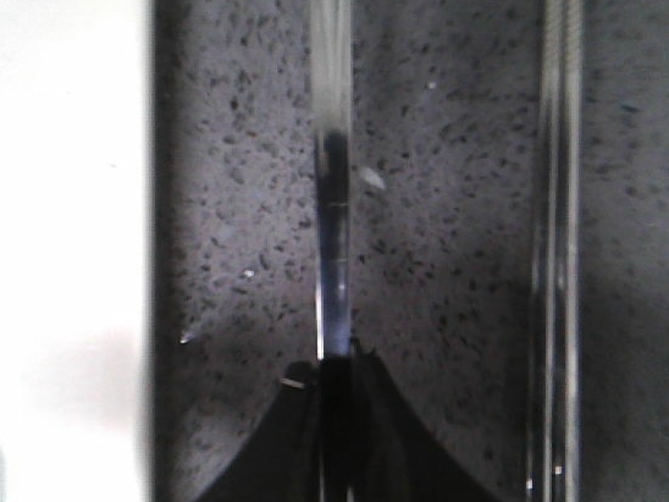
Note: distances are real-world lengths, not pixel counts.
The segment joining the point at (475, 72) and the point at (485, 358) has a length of 7 cm.
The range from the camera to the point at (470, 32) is 14 cm.
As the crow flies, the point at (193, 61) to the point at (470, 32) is 7 cm.
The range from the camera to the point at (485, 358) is 15 cm.
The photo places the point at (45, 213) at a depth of 14 cm.
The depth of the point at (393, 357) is 15 cm.
